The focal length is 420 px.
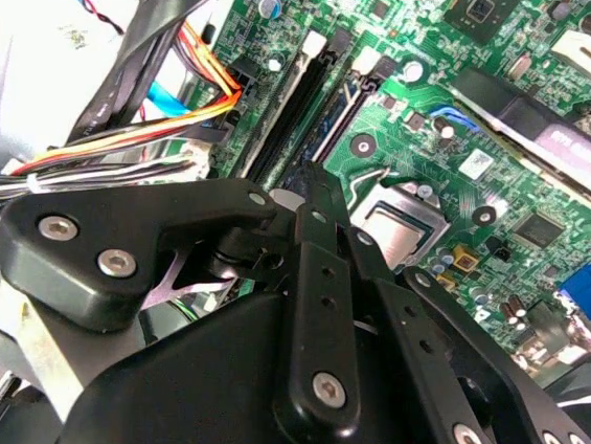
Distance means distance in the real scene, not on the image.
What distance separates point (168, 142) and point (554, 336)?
0.223m

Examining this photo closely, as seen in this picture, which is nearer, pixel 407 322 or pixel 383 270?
pixel 407 322

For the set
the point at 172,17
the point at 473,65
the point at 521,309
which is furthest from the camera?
the point at 521,309

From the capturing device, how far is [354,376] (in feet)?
0.232

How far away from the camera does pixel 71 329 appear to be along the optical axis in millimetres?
71

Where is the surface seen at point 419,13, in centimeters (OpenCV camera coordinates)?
(5.0, -8.4, 16.6)

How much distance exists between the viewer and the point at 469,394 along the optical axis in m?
0.102

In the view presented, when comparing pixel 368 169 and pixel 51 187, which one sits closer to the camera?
pixel 51 187

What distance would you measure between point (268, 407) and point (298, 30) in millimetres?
150

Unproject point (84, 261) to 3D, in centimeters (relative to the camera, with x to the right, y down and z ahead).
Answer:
(-3.7, 0.7, 7.1)

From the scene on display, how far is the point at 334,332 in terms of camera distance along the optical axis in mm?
78

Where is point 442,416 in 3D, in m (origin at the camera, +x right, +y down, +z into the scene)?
(0.025, 0.033, 0.071)

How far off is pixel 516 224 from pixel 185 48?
181 millimetres

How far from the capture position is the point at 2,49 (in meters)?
0.191

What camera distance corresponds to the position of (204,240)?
110 mm

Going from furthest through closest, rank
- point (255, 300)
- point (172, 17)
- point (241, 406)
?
point (172, 17) → point (255, 300) → point (241, 406)

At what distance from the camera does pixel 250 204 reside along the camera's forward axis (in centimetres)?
11.6

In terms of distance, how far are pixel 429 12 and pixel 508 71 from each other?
0.043 m

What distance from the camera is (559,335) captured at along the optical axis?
0.734ft

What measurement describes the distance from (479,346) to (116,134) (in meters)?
0.130

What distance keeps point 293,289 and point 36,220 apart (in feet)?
0.167

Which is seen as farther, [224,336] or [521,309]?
[521,309]

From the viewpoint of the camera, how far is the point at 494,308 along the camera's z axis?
0.248m
